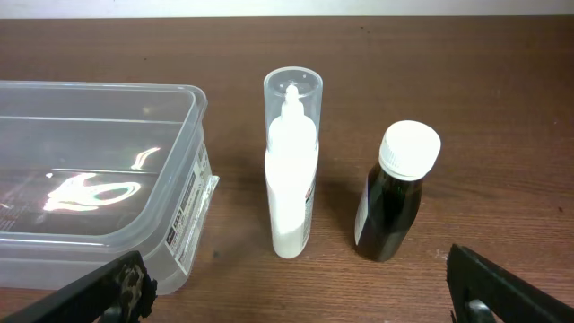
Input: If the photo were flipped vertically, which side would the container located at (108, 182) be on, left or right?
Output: left
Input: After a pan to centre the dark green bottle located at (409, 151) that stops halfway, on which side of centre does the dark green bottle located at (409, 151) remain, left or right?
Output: right
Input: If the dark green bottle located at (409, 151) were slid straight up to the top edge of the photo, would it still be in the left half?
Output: no
